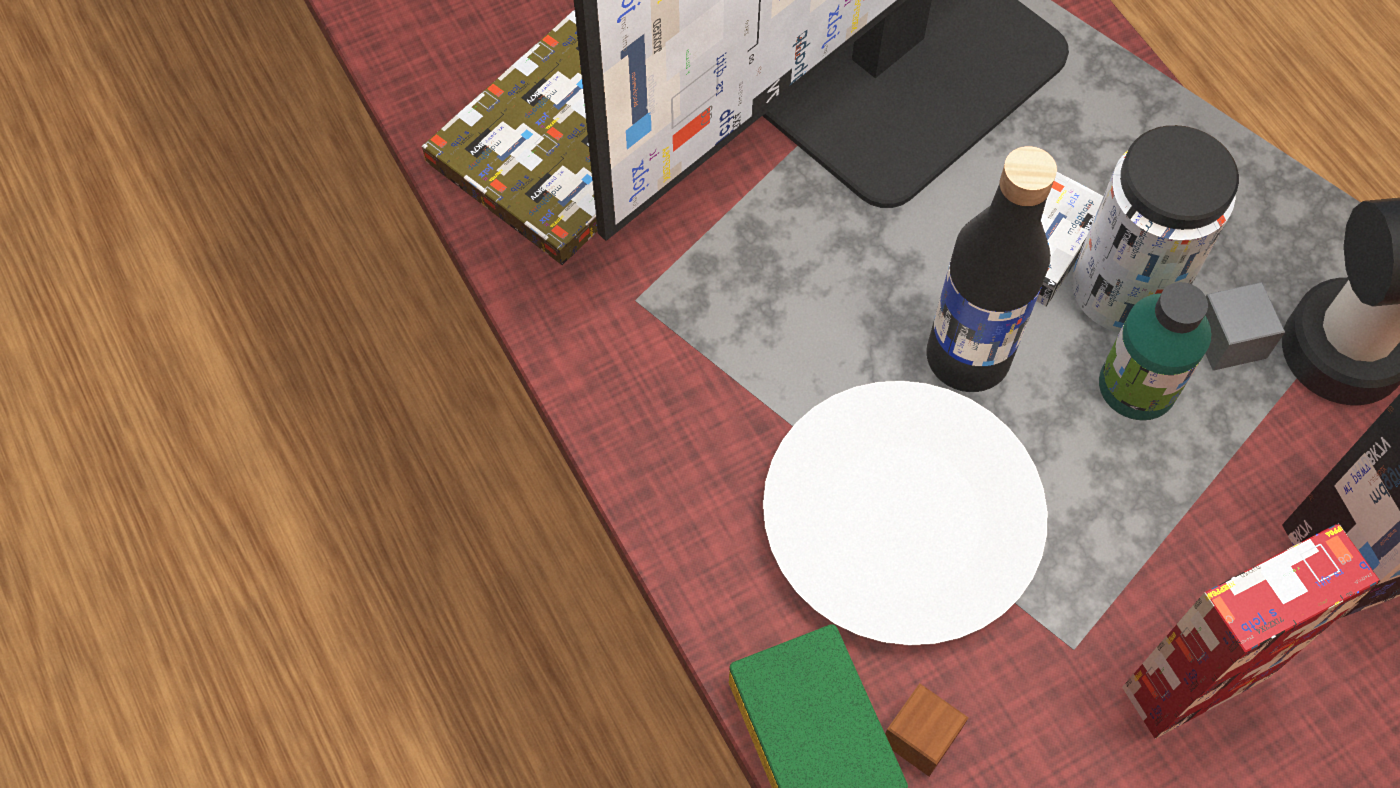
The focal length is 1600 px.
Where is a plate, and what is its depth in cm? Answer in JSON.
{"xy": [905, 512], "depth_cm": 106.8}
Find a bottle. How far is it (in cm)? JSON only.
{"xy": [1156, 352], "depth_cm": 102.8}
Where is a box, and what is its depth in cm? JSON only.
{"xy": [1248, 629], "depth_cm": 84.5}
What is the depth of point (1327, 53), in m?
2.090
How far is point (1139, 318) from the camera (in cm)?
103.5
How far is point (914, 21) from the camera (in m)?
1.199
